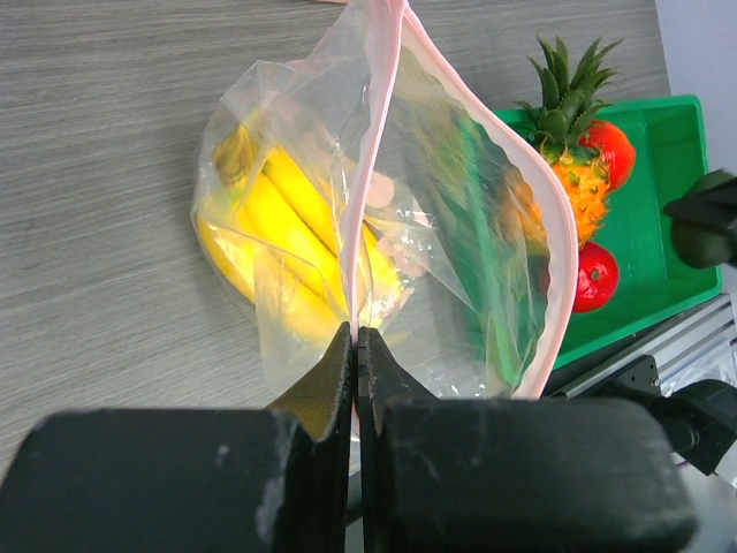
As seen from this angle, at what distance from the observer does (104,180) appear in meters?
0.318

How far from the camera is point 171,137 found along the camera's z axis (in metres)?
0.338

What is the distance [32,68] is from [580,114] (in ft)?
1.368

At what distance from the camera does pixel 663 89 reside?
2.003 feet

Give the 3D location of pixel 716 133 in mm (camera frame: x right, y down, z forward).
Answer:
(480, -202, 618)

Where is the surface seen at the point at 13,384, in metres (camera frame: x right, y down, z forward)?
(-0.236, 0.070, 0.296)

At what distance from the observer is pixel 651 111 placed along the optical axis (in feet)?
1.719

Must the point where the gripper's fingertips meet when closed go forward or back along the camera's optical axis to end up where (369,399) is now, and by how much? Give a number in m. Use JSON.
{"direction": "back", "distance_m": 0.063}

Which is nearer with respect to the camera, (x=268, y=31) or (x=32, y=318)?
(x=32, y=318)

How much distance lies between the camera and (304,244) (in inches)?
13.54

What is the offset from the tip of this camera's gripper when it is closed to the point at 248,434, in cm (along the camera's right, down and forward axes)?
(-0.5, -0.7, -11.7)

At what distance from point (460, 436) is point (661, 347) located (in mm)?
702

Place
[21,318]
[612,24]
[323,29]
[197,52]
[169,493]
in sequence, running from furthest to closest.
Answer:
[612,24] > [323,29] > [197,52] > [21,318] > [169,493]

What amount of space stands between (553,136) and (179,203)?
1.034 feet

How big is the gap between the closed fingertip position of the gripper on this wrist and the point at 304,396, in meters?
0.063

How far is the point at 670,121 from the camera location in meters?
0.561

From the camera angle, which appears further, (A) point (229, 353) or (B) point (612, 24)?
(B) point (612, 24)

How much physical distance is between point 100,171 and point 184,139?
0.206 ft

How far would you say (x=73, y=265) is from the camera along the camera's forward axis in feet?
1.018

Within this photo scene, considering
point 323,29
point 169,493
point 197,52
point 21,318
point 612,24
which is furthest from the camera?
point 612,24

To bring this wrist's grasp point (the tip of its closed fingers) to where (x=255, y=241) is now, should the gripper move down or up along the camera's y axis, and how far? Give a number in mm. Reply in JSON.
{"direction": "up", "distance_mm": 46}

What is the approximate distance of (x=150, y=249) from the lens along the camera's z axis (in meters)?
0.332

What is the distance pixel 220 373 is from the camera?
1.165 feet

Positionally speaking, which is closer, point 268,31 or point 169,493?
point 169,493

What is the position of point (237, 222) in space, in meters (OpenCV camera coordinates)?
(-0.096, -0.041, 0.330)

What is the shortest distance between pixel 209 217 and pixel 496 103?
1.068ft

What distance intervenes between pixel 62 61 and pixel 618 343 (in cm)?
64.3
